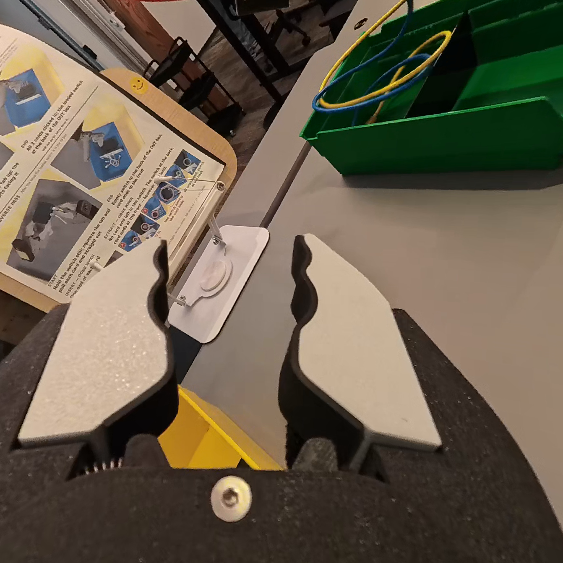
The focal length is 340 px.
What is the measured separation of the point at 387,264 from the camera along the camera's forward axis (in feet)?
1.410

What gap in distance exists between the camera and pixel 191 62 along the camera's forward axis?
102.75 inches

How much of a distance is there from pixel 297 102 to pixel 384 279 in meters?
0.537

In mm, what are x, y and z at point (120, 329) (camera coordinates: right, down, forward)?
(-40, 12, 79)

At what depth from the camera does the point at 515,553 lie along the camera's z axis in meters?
0.055

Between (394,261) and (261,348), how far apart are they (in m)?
0.208

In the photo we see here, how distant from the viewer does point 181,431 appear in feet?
1.421

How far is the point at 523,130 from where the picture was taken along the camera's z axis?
337 millimetres

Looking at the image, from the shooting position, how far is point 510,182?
0.394 meters

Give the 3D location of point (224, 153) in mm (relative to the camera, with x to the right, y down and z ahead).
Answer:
(-90, -198, 499)

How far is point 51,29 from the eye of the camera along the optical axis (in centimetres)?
303.9

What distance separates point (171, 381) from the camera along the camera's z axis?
7.1 cm

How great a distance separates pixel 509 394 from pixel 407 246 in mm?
181

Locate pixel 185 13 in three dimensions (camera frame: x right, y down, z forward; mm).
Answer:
(-1379, -3825, 4425)

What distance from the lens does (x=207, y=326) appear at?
0.558 m
